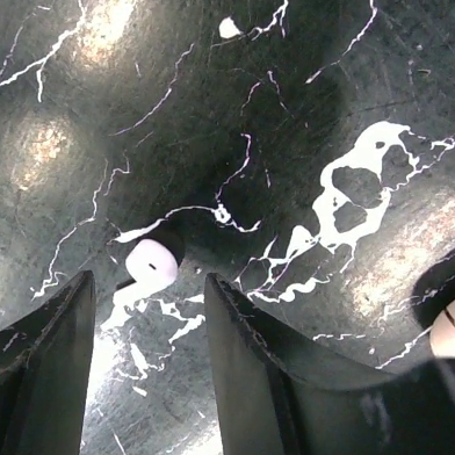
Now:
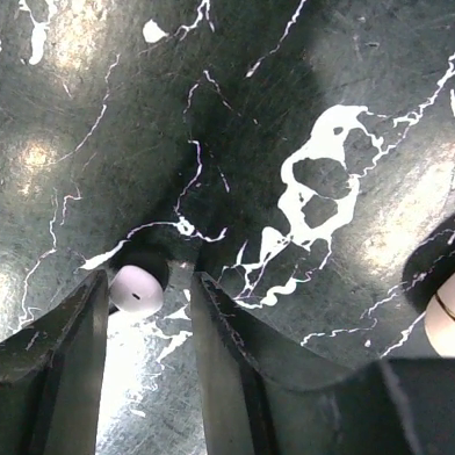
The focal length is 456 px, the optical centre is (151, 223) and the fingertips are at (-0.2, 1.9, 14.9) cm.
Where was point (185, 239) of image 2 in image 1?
[219, 226]
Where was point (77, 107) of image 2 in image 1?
[143, 86]
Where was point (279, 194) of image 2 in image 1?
[315, 196]
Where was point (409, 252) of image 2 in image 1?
[424, 268]
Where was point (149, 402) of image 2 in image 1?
[152, 381]
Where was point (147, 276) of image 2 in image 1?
[168, 254]
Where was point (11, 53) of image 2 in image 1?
[92, 27]
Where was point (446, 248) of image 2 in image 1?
out of view
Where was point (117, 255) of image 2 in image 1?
[152, 233]
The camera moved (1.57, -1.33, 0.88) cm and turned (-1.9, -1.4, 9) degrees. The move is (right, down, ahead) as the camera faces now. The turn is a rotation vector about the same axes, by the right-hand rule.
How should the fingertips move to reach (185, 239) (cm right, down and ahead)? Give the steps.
Same point in image 1: (219, 226)
Lens distortion: small
Corrected for the turn = (219, 226) rotated by (1.9, 1.4, -9) degrees = (229, 199)
Disparity in x = 229 - 185 = 44 px
Pixels from centre = 229 - 151 = 78 px
Depth = (focal length · move right - pixels from centre · move ahead) / disparity = (456 · 1.57 - 78 · 0.88) / 44 = (715.92 - 68.64) / 44 = 647.28 / 44 = 14.7 cm
Right of the camera = (x - centre x) · depth / focal length = (185 - 151) · 14.7 / 456 = 1.1 cm
Down from the camera = (y - centre y) · depth / focal length = (239 - 223) · 14.7 / 456 = 0.5 cm
From the fingertips = (right, down, depth) - fingertips = (1.1, 0.5, 14.7) - (-0.2, 1.9, 14.9) = (1.3, -1.4, -0.2) cm
Would closing now pinch that exact spot? maybe
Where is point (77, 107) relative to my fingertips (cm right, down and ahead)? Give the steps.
Same point in image 1: (143, 86)
Lens distortion: small
Corrected for the turn = (143, 86) rotated by (1.9, 1.4, -9) degrees = (131, 72)
Disparity in x = 131 - 77 = 54 px
Pixels from centre = 131 - 151 = -20 px
Depth = (focal length · move right - pixels from centre · move ahead) / disparity = (456 · 1.57 - (-20) · 0.88) / 54 = (715.92 - (-17.6)) / 54 = 733.52 / 54 = 13.6 cm
Right of the camera = (x - centre x) · depth / focal length = (77 - 151) · 13.6 / 456 = -2.2 cm
Down from the camera = (y - centre y) · depth / focal length = (107 - 223) · 13.6 / 456 = -3.5 cm
From the fingertips = (right, down, depth) - fingertips = (-2.2, -3.5, 13.6) - (-0.2, 1.9, 14.9) = (-2.0, -5.4, -1.3) cm
Would closing now pinch that exact spot? no
